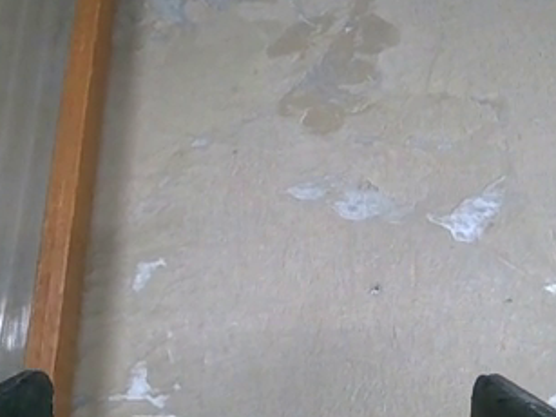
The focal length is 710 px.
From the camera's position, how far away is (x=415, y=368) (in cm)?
20.7

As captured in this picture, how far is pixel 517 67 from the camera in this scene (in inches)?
10.17

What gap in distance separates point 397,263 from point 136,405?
92 mm

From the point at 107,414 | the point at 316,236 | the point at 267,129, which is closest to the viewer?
the point at 107,414

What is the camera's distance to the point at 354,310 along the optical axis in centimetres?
21.7

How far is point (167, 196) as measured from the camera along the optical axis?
24.2cm

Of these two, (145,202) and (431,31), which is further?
(431,31)

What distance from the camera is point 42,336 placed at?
0.190m

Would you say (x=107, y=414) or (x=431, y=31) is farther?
(x=431, y=31)

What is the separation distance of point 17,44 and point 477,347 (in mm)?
205

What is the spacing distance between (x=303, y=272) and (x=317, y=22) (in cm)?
10.4

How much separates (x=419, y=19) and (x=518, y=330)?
12.7 centimetres

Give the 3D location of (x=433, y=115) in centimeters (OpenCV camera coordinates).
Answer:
(5.5, -3.3, 25.1)

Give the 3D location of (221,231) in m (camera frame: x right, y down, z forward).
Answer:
(-0.018, 0.008, 0.234)

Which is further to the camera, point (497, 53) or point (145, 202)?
point (497, 53)

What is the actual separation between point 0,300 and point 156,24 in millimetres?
121

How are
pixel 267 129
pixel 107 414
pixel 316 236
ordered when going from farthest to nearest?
pixel 267 129 → pixel 316 236 → pixel 107 414

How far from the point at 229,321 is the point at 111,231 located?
0.171 feet

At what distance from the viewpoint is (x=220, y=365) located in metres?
0.212

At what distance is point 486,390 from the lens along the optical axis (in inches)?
5.33

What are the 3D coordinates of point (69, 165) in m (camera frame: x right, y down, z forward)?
(-0.063, -0.012, 0.216)

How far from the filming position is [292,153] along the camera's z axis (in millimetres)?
248

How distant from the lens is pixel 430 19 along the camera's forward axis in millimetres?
272
